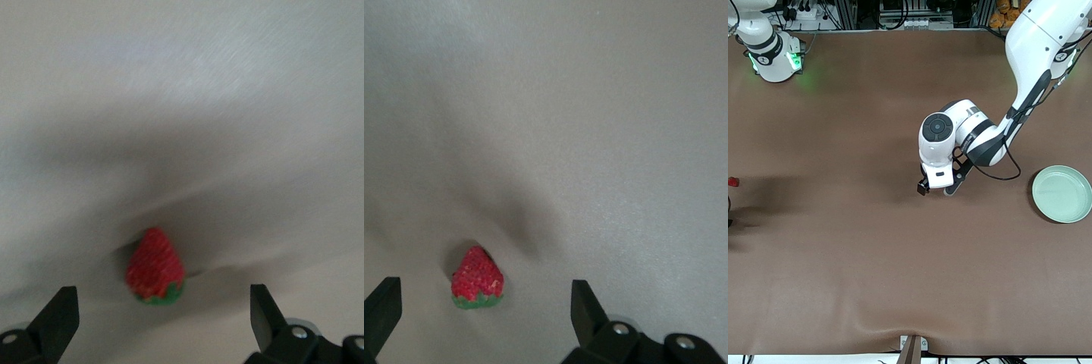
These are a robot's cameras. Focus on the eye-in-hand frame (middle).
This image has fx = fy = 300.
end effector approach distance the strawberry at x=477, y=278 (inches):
0.3
